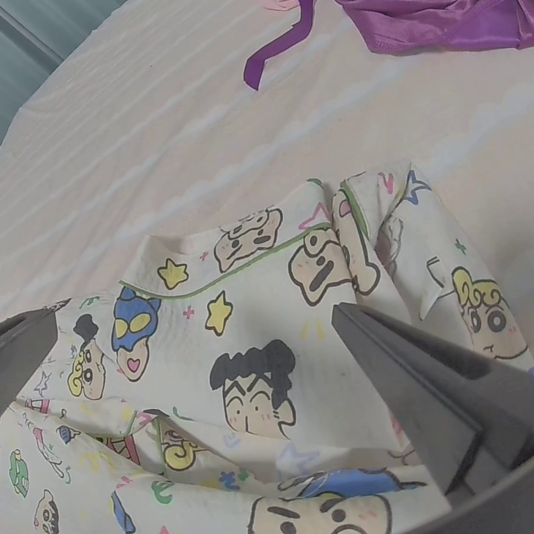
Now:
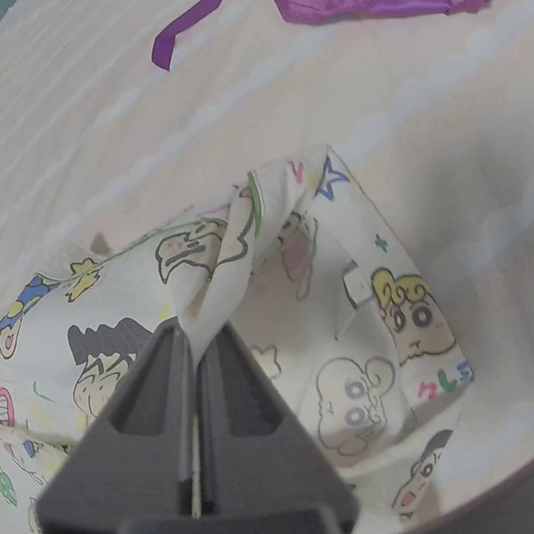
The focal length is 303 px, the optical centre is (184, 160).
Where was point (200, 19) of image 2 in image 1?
[289, 47]
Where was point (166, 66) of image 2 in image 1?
[255, 86]
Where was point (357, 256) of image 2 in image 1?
[438, 253]
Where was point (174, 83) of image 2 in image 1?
[262, 101]
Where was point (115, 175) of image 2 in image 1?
[199, 179]
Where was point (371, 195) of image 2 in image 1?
[449, 206]
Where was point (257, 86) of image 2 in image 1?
[344, 107]
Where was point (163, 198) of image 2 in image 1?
[246, 202]
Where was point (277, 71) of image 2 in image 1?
[363, 94]
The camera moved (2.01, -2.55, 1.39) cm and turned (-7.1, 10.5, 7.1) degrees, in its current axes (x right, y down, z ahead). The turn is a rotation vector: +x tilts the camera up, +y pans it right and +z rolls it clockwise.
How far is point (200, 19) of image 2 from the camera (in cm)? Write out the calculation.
Match in image 1: (289, 47)
Lens distortion: too large to triangulate
Estimated depth ≈ 25.4 cm
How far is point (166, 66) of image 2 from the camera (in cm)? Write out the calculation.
Match in image 1: (255, 86)
Lens distortion: small
Corrected for the turn = (255, 86) rotated by (7.1, -10.5, -7.1) degrees = (188, 42)
Parallax in y = 42 − 66 = -24 px
Pixels from centre = 42 − 160 = -118 px
Depth = (focal length × move down − pixels from centre × move ahead) ÷ parallax = (303 × (-2.55) − (-118) × 1.39) ÷ (-24) = (-772.65 − (-164.02)) ÷ (-24) = -608.63 ÷ (-24) = 25.4 cm
